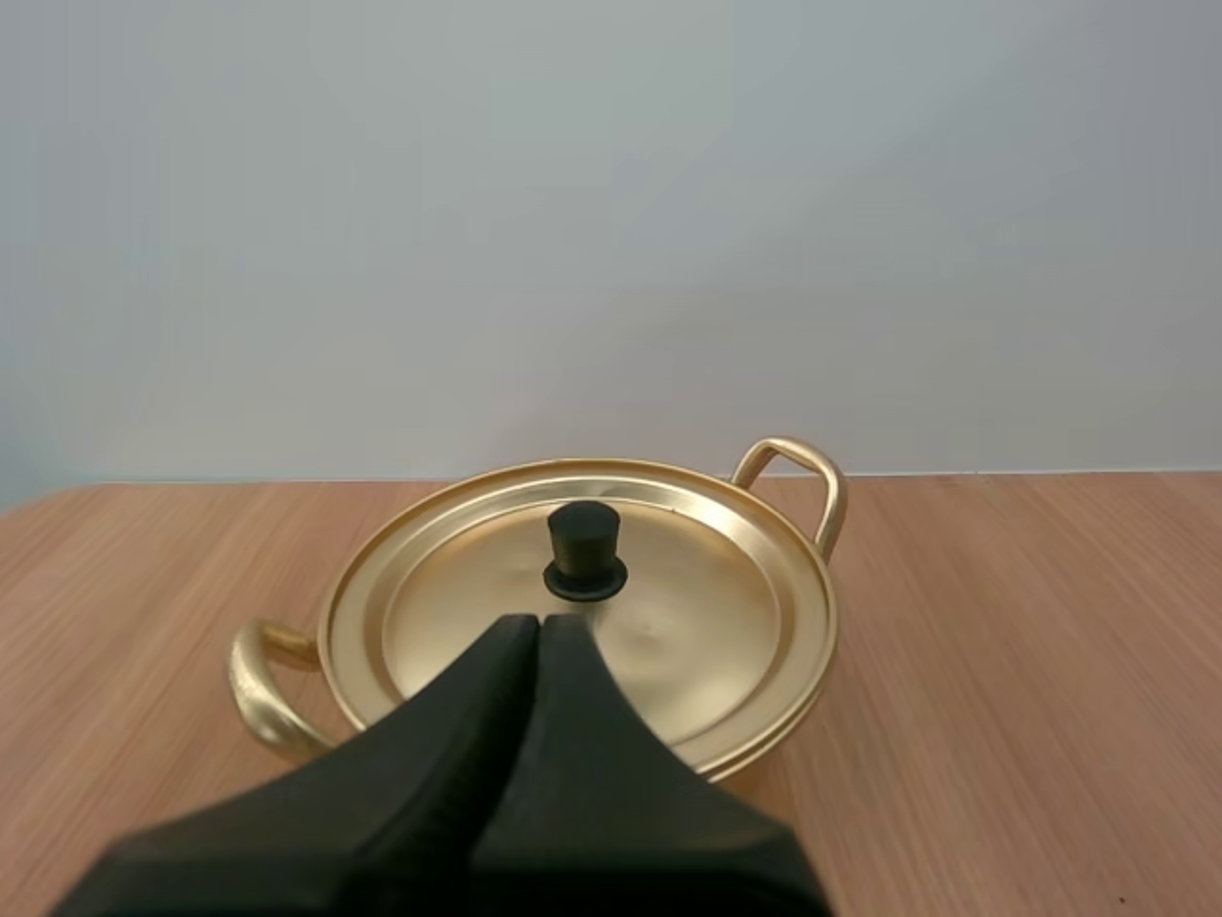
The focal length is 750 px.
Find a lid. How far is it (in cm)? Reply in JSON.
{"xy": [701, 593], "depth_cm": 24.7}
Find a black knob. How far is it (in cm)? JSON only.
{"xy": [587, 572], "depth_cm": 23.6}
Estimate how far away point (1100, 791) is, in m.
0.258
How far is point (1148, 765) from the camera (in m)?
0.267
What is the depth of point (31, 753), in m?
0.278
